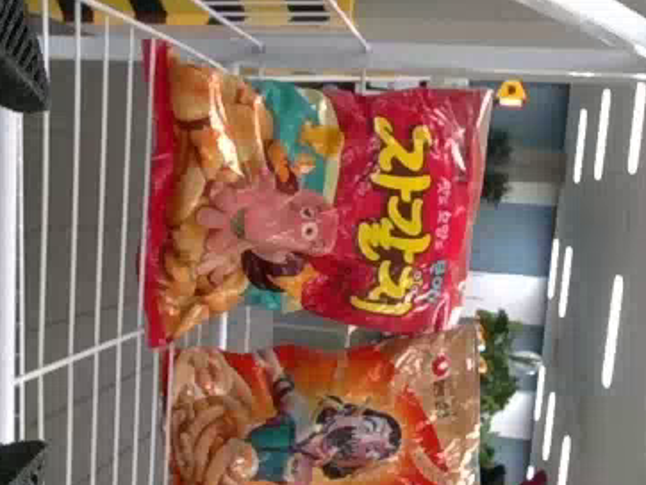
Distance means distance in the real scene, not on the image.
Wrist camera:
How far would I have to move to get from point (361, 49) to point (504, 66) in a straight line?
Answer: About 3.8 inches.
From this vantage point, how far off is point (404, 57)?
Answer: About 18.9 inches.
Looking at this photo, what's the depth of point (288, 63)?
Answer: About 19.6 inches.
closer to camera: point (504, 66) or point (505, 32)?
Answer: Point (504, 66).
